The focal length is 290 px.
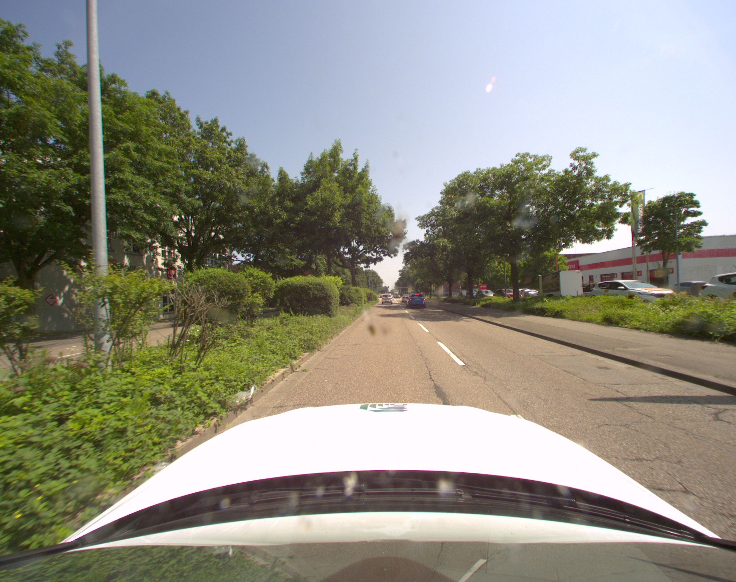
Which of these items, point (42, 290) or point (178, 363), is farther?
point (42, 290)

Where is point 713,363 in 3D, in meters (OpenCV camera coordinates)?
(6.45, 1.33, 5.19)

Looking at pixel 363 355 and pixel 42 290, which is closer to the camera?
pixel 42 290

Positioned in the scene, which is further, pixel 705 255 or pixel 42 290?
pixel 705 255

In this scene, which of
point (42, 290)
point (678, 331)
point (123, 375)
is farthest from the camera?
point (678, 331)

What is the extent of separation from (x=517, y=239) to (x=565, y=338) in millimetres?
14705

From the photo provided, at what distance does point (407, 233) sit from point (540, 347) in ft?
90.5

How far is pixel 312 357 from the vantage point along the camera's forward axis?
7.17m

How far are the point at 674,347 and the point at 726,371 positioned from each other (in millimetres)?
2157

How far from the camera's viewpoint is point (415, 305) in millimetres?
29372

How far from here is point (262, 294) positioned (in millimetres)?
11283

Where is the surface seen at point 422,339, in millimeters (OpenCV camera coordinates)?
(1802, 1582, 9492)

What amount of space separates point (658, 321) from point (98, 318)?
13.5m

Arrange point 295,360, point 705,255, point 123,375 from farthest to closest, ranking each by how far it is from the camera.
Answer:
point 705,255 > point 295,360 > point 123,375

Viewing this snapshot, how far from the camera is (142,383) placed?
294cm

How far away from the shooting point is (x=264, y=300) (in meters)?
11.1

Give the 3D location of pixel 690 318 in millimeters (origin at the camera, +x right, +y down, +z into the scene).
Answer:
(8648, 725, 7497)

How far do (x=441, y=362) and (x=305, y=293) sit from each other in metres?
7.91

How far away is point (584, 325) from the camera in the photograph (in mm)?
10659

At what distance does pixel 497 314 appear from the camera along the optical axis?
696 inches

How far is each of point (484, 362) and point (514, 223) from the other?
15.0 metres

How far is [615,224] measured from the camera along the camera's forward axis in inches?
782

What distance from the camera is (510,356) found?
22.5ft
